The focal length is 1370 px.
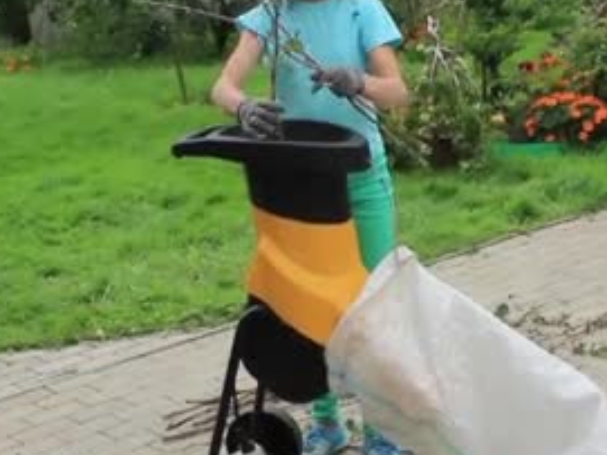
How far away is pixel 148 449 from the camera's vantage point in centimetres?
462

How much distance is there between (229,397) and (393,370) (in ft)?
1.93

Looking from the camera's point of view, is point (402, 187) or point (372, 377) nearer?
point (372, 377)

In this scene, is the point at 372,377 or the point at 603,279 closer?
the point at 372,377

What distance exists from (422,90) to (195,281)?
2679 mm

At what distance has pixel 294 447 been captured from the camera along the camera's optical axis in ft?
13.8

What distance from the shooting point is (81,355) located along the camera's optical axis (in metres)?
5.75

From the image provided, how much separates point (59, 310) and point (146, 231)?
144 cm

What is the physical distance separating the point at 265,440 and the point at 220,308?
6.66 feet

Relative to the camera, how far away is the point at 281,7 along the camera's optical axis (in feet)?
13.0

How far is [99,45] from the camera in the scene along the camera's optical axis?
588 inches

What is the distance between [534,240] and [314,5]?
3548 mm

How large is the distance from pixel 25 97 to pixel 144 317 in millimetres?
6746

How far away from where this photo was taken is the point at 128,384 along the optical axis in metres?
5.32

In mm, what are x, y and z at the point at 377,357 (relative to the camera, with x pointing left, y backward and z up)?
(-187, -3462, -328)

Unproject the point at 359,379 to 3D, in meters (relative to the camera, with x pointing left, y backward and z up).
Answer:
(-0.14, -3.52, -0.39)

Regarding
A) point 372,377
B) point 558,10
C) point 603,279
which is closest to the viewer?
point 372,377

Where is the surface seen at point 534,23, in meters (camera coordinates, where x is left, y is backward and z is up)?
(-2.12, -12.56, 1.87)

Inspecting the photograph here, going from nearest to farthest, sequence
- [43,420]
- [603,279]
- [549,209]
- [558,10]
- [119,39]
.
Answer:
[43,420] → [603,279] → [549,209] → [558,10] → [119,39]

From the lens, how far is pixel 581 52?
9.65 metres

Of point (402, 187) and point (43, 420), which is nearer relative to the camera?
point (43, 420)

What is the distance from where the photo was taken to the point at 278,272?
12.1 feet

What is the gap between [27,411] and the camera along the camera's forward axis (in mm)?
5111
